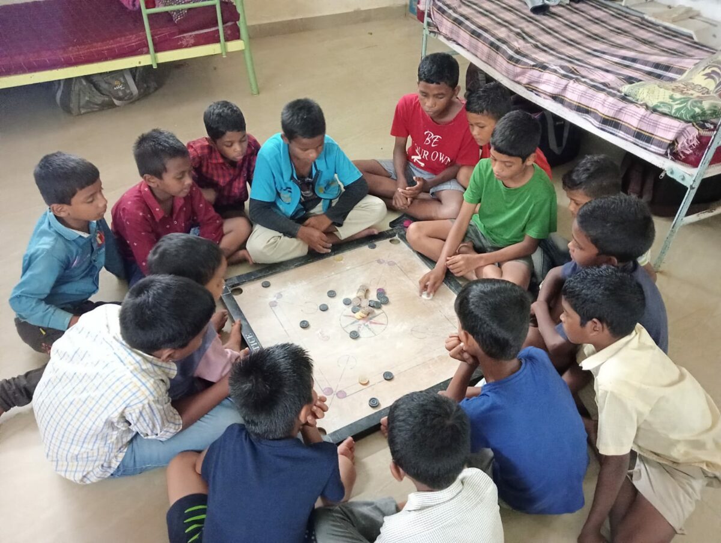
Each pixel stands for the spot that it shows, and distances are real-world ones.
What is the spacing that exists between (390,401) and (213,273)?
713 mm

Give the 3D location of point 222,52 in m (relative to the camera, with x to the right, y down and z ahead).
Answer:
(-0.91, -1.44, 3.45)

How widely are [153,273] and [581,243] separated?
1354mm

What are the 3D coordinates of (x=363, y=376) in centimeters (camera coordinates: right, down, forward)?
(1, 36, 183)

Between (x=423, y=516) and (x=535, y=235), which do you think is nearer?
(x=423, y=516)

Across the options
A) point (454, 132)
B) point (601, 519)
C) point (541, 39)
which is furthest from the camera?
point (541, 39)

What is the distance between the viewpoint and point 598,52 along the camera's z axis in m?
2.86

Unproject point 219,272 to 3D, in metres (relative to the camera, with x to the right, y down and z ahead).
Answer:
(-0.44, 0.00, 1.66)

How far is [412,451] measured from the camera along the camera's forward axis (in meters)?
1.16

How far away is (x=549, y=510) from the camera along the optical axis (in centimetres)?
144

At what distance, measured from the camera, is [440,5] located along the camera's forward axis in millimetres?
3320

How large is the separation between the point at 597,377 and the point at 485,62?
7.22ft

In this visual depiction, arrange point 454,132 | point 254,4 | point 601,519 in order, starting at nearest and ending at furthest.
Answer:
point 601,519 → point 454,132 → point 254,4

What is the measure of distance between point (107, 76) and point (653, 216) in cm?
342

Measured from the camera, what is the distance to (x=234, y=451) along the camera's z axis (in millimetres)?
1232

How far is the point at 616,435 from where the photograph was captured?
1339 millimetres

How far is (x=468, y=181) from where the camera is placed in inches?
97.2

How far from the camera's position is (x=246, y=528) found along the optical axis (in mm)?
1184

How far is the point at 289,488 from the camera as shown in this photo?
1209 millimetres

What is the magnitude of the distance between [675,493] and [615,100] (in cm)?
169

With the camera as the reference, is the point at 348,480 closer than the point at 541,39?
Yes

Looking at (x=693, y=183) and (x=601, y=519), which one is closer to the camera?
(x=601, y=519)

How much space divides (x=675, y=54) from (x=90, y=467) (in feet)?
10.6
